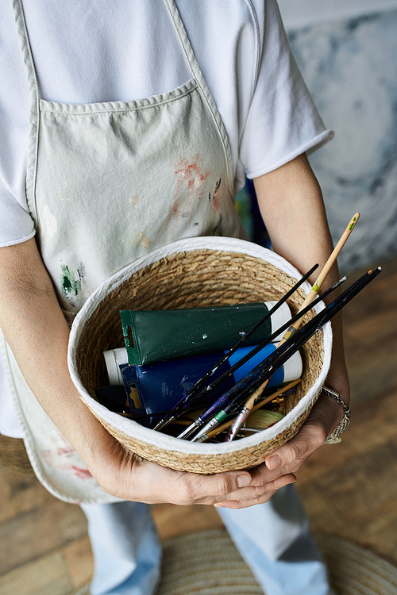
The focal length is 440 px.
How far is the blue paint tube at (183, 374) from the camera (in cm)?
46.4
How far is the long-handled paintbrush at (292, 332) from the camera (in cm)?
43.9
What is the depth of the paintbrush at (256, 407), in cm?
46.8
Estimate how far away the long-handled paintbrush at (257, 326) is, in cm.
44.6
